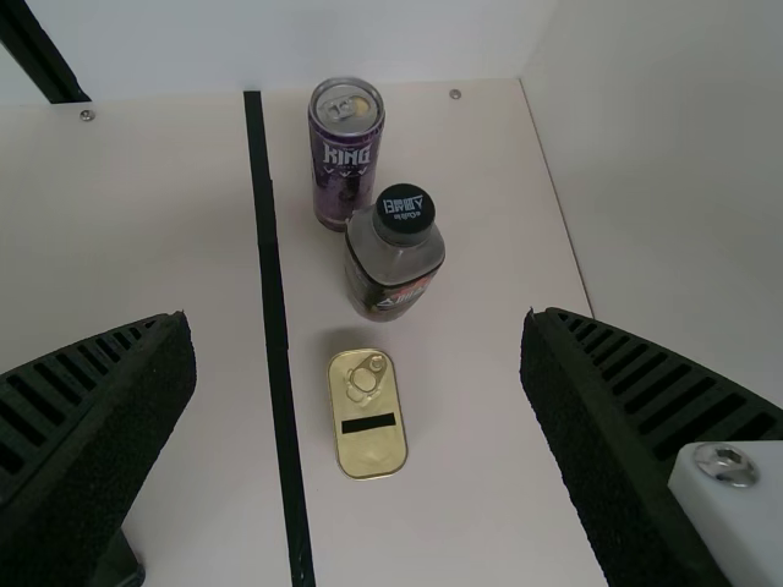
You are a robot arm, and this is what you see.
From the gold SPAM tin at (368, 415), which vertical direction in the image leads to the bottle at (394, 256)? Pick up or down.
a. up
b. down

a

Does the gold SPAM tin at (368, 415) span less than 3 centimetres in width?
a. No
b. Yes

a

